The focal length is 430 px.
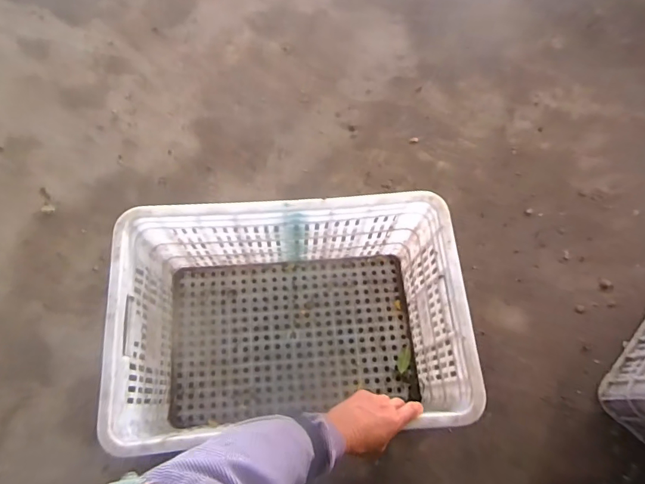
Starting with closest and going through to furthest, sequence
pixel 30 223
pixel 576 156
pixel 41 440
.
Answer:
1. pixel 41 440
2. pixel 30 223
3. pixel 576 156

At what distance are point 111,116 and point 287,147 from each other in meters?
0.44

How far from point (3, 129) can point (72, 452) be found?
78.8cm

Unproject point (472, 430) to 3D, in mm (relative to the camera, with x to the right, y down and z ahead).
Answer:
(294, 370, 850)

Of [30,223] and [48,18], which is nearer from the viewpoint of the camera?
[30,223]

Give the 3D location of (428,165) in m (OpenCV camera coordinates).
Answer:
(0.257, -0.186, 1.055)

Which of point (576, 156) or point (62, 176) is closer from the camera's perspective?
point (62, 176)

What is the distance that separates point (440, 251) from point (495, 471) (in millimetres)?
462

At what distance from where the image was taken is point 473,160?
1062mm

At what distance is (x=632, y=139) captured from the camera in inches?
42.99

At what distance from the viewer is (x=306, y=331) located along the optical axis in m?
0.88

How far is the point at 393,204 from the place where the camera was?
0.72m

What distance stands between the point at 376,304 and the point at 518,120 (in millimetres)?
605

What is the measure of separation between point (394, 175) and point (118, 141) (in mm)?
659

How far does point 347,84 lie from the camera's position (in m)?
1.11

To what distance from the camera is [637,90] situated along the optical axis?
118.8cm

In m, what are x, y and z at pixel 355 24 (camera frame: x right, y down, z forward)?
(0.090, -0.591, 1.184)

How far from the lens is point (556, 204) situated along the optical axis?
1019mm

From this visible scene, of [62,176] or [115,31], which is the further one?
[115,31]

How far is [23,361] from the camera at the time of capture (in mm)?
837

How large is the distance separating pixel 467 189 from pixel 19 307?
1010 millimetres

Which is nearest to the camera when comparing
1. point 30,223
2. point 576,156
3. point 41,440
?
point 41,440

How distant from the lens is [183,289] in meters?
0.90
